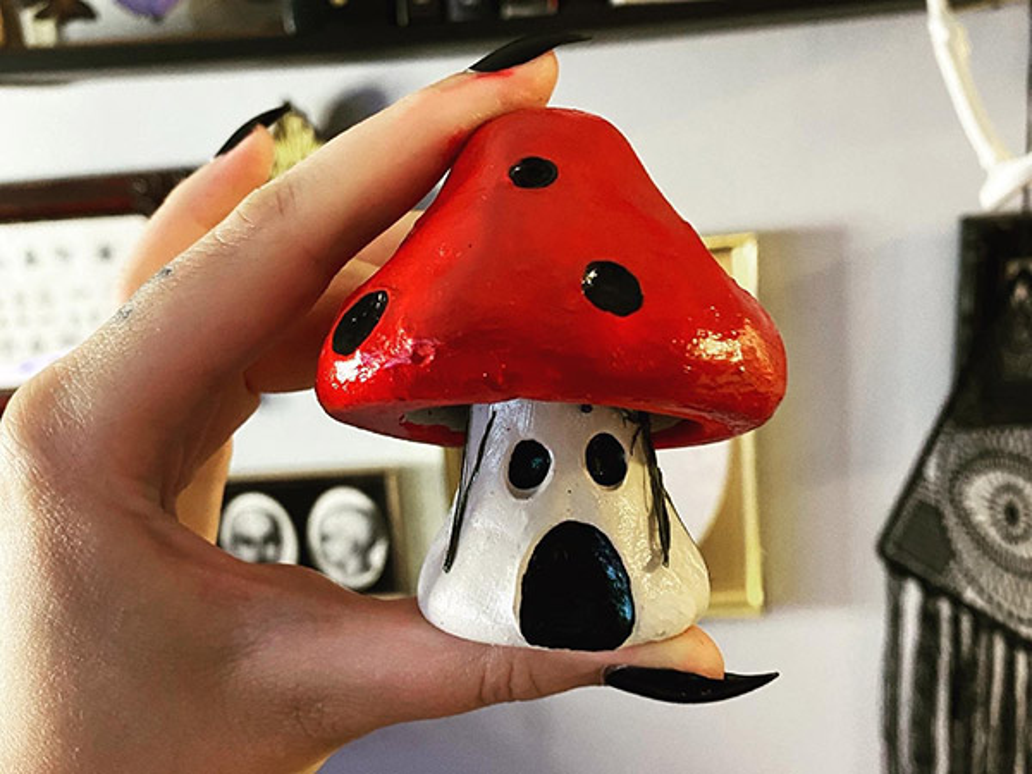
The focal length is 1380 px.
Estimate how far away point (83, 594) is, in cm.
43.7
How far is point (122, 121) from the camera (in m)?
0.947
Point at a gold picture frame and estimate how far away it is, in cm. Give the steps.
Pixel: (738, 491)
Opposite edges: (718, 236), (721, 614)
Span in pixels = √((721 - 718)² + (614 - 236)²) = 378 px
Physical span ≈ 25.0 cm
Depth = focal length × physical span / span in pixels = 1380 × 25.0 / 378 = 91.3 cm
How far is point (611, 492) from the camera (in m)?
0.450
